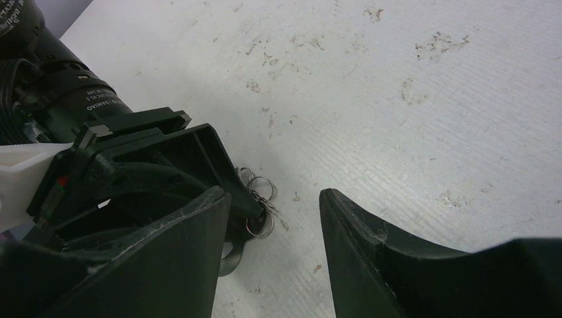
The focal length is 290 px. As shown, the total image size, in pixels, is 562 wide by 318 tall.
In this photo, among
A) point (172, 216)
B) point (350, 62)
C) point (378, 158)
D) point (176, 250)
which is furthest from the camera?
point (350, 62)

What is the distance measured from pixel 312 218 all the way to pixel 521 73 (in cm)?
18.1

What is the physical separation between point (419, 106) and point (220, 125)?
186 mm

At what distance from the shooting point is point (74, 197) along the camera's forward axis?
146 millimetres

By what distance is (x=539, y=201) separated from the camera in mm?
171

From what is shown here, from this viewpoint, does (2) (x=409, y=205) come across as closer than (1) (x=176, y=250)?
No

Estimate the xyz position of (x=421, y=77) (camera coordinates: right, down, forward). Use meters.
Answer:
(0.113, -0.064, 0.228)

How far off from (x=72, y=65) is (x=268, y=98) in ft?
0.522

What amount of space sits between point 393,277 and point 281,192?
18.7 centimetres

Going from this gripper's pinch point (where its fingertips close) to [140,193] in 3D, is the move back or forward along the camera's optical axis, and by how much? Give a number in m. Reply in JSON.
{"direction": "forward", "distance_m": 0.025}

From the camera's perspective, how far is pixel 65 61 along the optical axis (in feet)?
0.585

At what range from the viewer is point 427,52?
0.233 meters

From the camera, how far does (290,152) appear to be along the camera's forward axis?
253 millimetres

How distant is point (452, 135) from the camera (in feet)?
0.668

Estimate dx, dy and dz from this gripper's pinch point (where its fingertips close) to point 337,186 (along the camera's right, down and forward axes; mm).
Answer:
(48, 4, 77)

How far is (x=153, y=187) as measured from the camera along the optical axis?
163mm

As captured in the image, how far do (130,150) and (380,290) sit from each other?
0.132m

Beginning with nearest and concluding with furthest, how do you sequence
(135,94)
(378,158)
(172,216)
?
(172,216) → (378,158) → (135,94)

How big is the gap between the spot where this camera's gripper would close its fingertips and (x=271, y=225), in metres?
0.096

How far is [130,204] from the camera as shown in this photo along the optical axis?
174 millimetres

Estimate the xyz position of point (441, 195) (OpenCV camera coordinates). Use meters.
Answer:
(0.110, 0.025, 0.194)

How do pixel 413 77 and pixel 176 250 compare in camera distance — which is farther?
pixel 413 77

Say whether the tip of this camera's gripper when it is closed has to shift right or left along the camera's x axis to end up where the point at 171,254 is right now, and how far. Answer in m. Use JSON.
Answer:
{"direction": "left", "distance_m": 0.025}

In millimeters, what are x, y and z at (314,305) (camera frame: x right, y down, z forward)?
(25, 104, 203)

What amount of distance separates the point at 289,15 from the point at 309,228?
22.8 centimetres

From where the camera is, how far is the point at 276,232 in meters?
0.234

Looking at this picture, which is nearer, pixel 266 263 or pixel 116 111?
pixel 116 111
